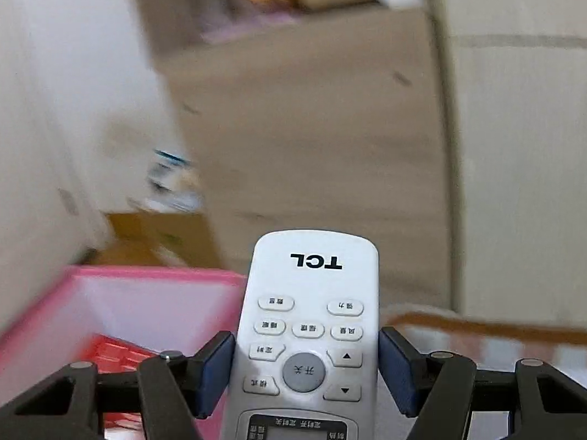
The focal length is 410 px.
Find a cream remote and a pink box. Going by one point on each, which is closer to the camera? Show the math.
Cream remote: pixel (304, 365), depth ~ 12.1 cm
Pink box: pixel (151, 307), depth ~ 37.0 cm
Compare the depths: 12.1 < 37.0
Closer to the camera: cream remote
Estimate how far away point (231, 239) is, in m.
0.796
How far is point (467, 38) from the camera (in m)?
0.413
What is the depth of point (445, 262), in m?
0.636
